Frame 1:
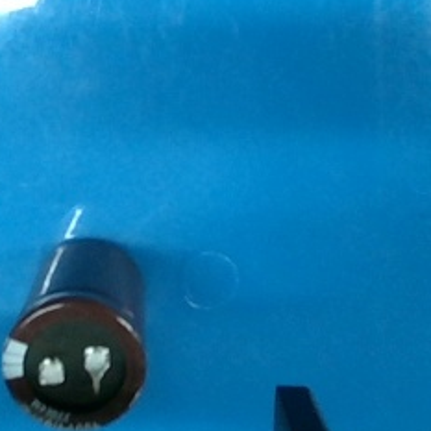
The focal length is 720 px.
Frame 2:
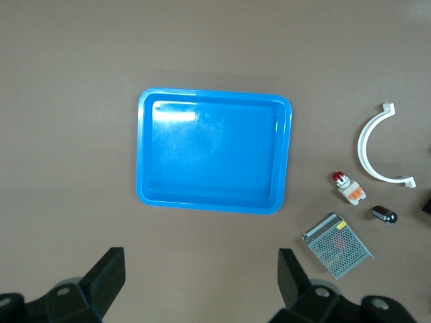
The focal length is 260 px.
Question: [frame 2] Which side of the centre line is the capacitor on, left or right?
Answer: right

